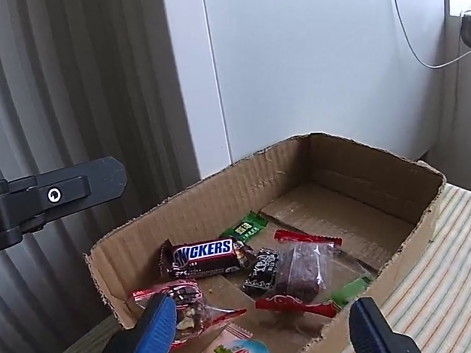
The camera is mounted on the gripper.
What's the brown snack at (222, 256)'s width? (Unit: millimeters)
Close to 29 mm.
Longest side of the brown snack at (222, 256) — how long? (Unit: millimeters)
Estimated 73 mm.
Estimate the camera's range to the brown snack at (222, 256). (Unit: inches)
The camera is 10.5 in from the brown snack at (222, 256).
